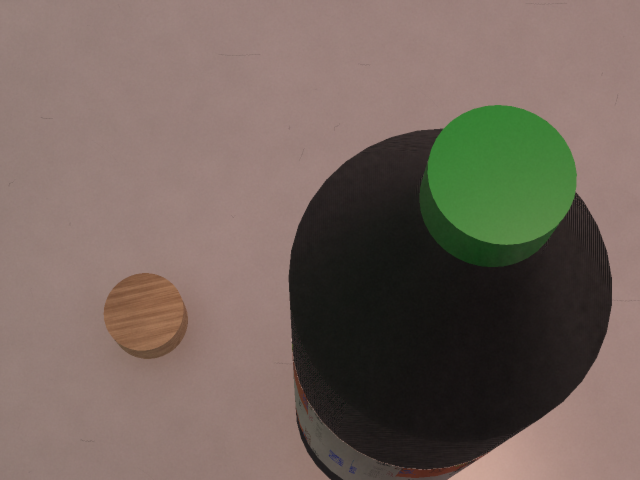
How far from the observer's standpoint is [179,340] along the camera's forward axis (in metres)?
0.51

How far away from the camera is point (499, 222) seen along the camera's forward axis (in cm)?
20.8

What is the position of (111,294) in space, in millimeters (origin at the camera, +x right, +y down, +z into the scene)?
(-99, 26, 502)

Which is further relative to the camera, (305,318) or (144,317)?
(144,317)

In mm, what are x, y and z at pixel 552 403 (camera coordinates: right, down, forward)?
(60, 42, 274)

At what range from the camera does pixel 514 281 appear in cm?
23.3

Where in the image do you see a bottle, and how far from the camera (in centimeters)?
(443, 297), 23.7 centimeters

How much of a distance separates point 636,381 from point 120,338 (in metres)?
0.25

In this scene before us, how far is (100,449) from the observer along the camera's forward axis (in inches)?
19.68

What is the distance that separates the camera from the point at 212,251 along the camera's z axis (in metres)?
0.53

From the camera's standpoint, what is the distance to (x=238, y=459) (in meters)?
0.50

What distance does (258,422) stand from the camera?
0.51 m

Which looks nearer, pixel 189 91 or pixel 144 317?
pixel 144 317

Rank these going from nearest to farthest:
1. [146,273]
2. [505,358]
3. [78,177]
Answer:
[505,358]
[146,273]
[78,177]

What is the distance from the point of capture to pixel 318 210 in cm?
28.3

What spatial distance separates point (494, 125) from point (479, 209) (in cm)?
1.9

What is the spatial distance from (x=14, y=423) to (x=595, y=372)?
28.1 centimetres

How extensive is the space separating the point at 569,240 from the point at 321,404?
10.7cm
